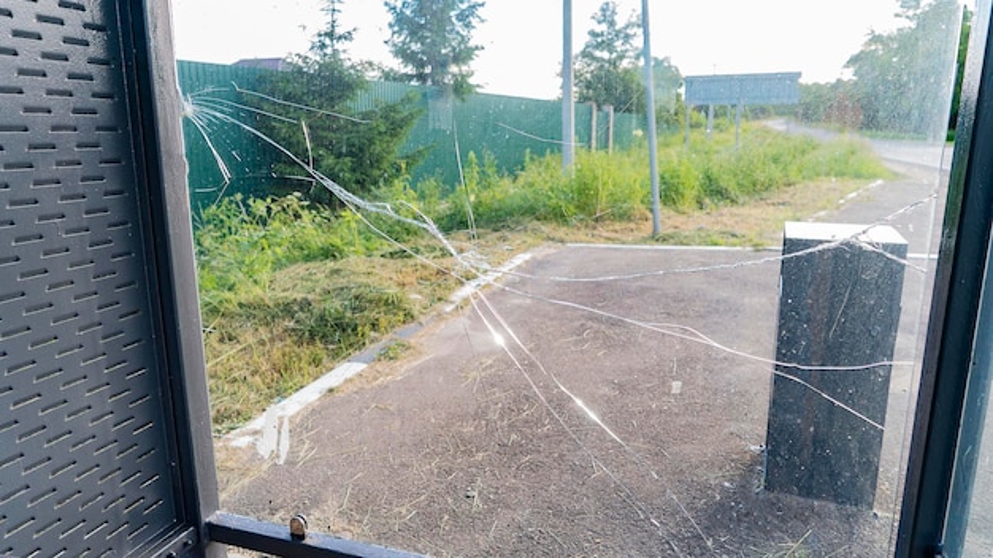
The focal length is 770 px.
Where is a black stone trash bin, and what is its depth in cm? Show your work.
Position in the image: (841, 355)
Opposite edges: (819, 498), (847, 225)
Size in pixels = √((847 - 819)² + (498 - 225)²) = 274 px
True size ≈ 70.0 cm
Distance = focal length · true size / size in pixels = 770 · 70.0 / 274 = 196.7 cm
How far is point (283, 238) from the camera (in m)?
2.40
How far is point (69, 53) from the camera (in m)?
1.60
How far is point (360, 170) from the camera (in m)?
2.27
